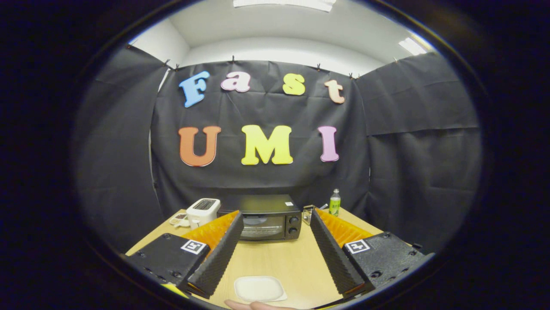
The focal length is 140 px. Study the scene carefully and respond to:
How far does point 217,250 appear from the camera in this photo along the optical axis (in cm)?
6.9

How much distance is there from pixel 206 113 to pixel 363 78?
1508 mm

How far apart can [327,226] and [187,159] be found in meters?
0.97

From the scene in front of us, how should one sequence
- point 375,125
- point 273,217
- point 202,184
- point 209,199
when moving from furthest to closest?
point 375,125 > point 202,184 > point 209,199 > point 273,217

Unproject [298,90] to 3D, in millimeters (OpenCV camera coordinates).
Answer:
(163, -659, 1015)

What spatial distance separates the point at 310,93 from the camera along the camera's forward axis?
103.3 centimetres

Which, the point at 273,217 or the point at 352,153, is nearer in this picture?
the point at 273,217

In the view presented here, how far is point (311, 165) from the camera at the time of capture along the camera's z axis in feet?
3.10

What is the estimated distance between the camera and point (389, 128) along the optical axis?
82.3 centimetres

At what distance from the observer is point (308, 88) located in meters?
1.03

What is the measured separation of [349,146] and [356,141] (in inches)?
3.46

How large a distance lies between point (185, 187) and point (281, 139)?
0.77 m

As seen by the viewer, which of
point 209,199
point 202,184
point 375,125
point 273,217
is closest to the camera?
point 273,217

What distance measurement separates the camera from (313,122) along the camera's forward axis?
101.0cm

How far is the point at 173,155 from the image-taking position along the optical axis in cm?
78.9

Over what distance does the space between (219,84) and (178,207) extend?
113.0 cm

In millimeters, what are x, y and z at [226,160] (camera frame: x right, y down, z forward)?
(-338, -3, 869)

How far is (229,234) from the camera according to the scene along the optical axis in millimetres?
95

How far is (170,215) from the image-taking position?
0.77 metres

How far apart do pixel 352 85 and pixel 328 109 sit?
0.51 metres

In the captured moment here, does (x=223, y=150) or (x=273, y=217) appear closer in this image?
(x=273, y=217)

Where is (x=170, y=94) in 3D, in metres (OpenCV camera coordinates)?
(-0.899, -0.638, 0.777)
